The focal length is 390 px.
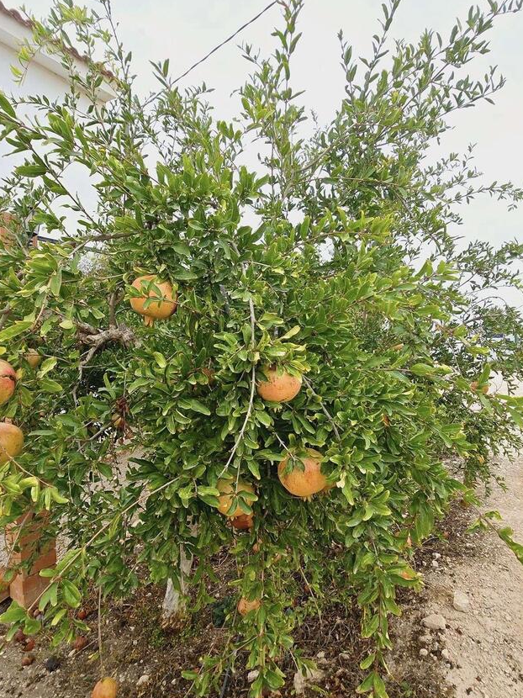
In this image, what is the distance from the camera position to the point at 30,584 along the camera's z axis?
2092 millimetres

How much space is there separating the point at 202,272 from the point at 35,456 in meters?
0.74

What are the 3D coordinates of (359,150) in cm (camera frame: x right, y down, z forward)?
(44, -88, 174)

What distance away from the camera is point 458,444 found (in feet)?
3.23

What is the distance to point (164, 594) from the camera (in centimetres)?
233

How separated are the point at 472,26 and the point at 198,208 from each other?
1.54 m

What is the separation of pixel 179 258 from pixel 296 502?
2.62 ft

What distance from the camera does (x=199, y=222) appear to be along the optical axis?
1033 millimetres

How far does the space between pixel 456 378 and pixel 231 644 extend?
1246mm

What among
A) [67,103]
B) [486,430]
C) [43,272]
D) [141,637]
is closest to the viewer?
[43,272]

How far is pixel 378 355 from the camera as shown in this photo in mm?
1314

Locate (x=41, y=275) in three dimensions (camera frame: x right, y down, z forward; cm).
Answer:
(-49, -16, 88)

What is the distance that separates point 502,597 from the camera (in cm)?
232

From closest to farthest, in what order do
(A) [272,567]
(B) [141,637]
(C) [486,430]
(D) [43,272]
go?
(D) [43,272]
(A) [272,567]
(B) [141,637]
(C) [486,430]

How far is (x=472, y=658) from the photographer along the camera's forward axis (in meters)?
1.85

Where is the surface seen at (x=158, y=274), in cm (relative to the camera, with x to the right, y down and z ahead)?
(-27, -19, 103)

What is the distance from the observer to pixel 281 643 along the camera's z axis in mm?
1085

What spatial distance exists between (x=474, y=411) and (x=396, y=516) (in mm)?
1912

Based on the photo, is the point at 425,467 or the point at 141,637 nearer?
the point at 425,467

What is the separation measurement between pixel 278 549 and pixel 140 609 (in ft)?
4.99

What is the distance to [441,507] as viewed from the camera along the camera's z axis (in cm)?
101

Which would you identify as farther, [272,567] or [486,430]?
[486,430]

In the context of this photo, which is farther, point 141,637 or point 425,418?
point 141,637
